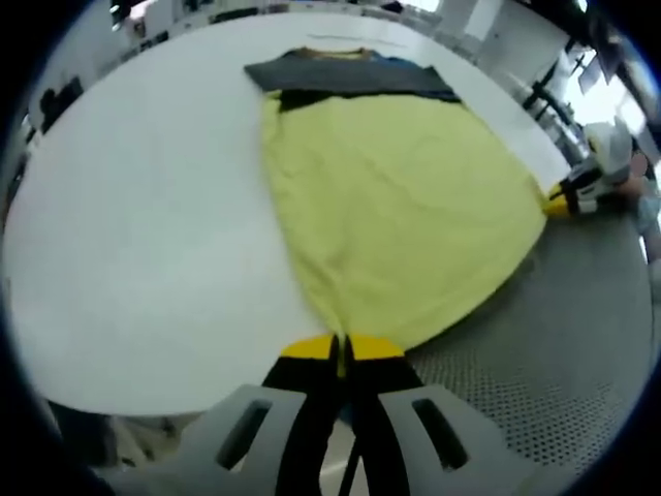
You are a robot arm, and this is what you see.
Of pixel (x=279, y=154) and pixel (x=220, y=311), which has the smaller depth?
Answer: Pixel (x=220, y=311) is nearer the lens.
Judge whether pixel (x=341, y=265) lies more than 0.06 m away from the camera.
Answer: Yes
In this picture, how far from the camera is pixel (x=198, y=383) in metres?
Answer: Depth: 0.093 m.
Please tell me the depth of pixel (x=390, y=74) as seen from the camera. Use metres.
Answer: That's 0.271 m.
Depth reading at pixel (x=379, y=216) in metres?
Answer: Its depth is about 0.157 m.
Tell me the distance from the viewpoint to pixel (x=167, y=225). Use metres.
Answer: Its depth is about 0.129 m.
